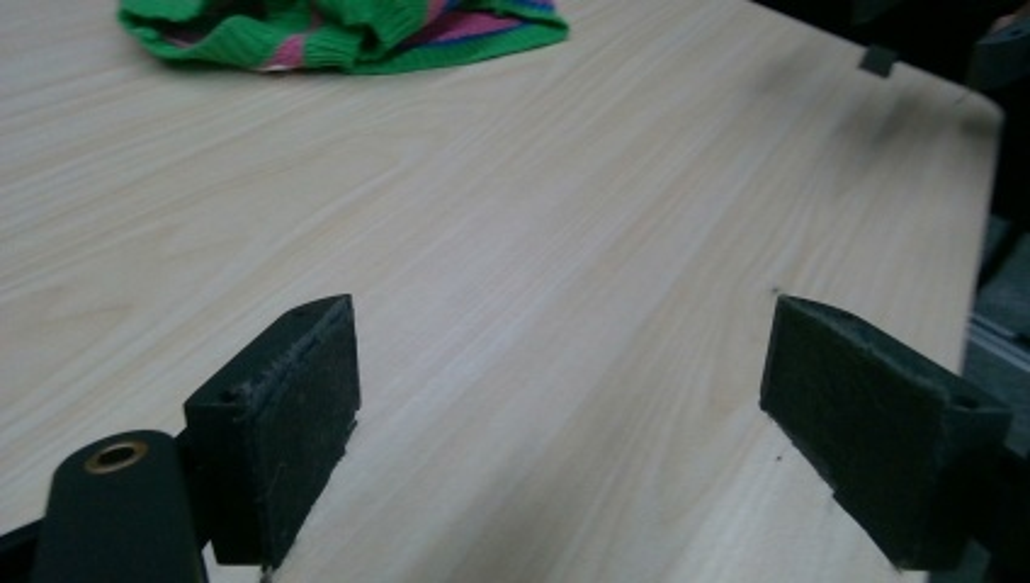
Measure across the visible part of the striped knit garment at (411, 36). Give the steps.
True size ≈ 22.4 cm
Edge pixels: (134, 36), (567, 36)
Apparent size = 567 − 134 = 433 px
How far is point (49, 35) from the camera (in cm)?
25.2
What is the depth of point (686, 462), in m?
0.161
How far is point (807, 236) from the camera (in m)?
0.237
